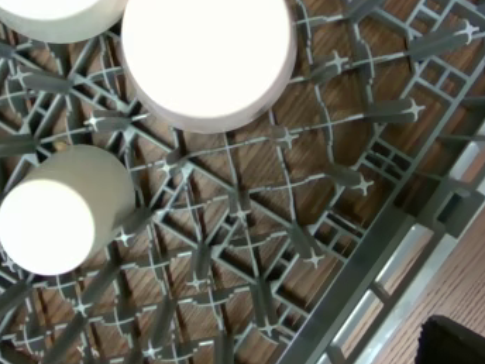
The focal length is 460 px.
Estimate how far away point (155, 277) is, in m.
0.36
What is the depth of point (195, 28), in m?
0.26
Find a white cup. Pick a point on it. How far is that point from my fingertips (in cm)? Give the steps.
Where the fingertips would meet: at (196, 339), depth ≈ 9.5 cm
White cup: at (65, 208), depth ≈ 25.7 cm
Ahead = object depth - fingertip depth = 25.7 - 9.5 = 16.2 cm
Right of the fingertips ≈ -7.4 cm
Down from the fingertips ≈ -1.4 cm
Distance = sqrt(ahead^2 + right^2 + down^2) = sqrt(16.2^2 + (-7.4)^2 + (-1.4)^2) = 17.9 cm
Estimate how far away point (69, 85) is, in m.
0.35
